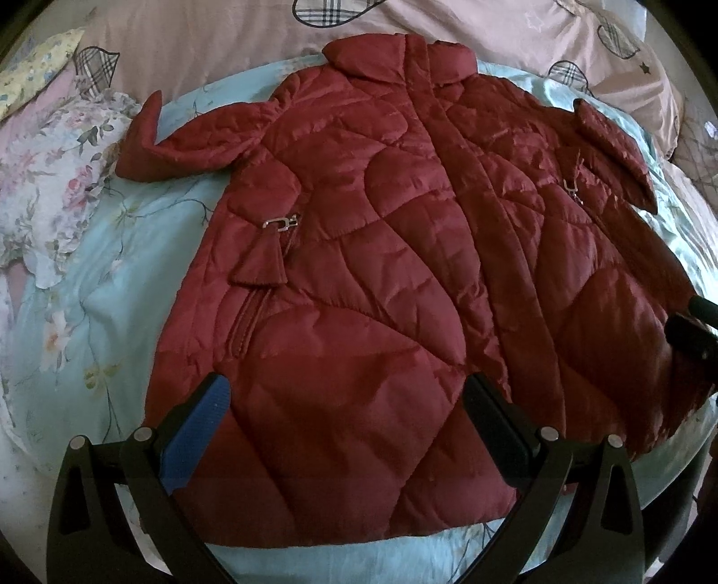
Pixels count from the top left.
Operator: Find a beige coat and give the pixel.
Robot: I can't see the beige coat here.
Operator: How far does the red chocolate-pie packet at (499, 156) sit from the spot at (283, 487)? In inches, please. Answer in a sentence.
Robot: I can't answer that: there isn't a red chocolate-pie packet in the photo.
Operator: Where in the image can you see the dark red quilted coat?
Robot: (382, 252)
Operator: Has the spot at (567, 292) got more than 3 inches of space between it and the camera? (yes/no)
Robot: Yes
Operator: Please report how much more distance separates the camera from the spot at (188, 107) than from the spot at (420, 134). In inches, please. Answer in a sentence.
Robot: How much farther the spot at (188, 107) is than the spot at (420, 134) from the camera: 8 inches.
